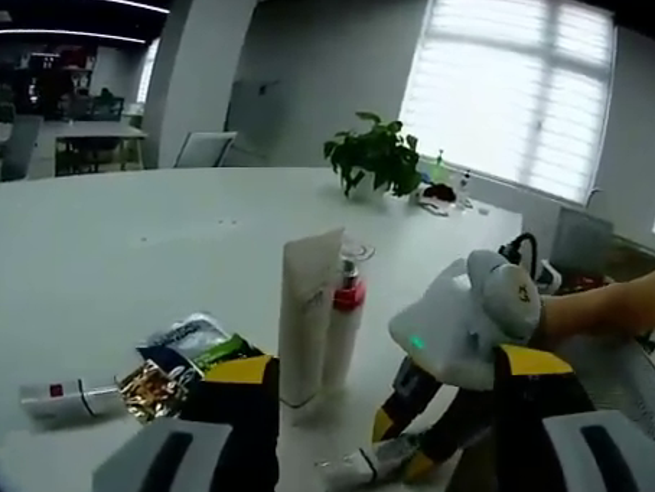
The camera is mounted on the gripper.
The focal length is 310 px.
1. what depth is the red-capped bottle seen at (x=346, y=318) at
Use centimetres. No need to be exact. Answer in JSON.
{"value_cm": 25}
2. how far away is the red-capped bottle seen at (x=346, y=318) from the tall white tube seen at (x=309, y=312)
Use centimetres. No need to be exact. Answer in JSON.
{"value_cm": 5}
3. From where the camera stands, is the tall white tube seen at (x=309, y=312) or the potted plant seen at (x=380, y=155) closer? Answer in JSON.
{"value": "tall white tube"}
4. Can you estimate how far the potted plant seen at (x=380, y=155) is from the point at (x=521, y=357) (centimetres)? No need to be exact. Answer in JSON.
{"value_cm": 102}
